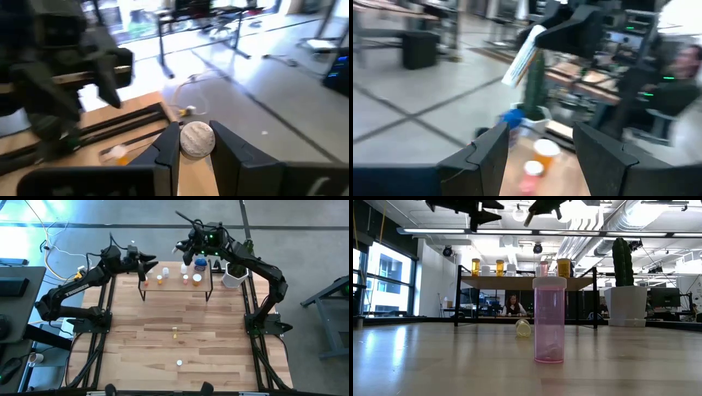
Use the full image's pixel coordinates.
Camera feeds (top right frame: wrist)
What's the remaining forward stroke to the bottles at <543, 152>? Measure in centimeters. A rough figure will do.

19 centimeters

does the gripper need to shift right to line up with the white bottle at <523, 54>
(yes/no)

no

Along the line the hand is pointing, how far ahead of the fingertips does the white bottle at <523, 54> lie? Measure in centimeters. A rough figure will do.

9 centimeters

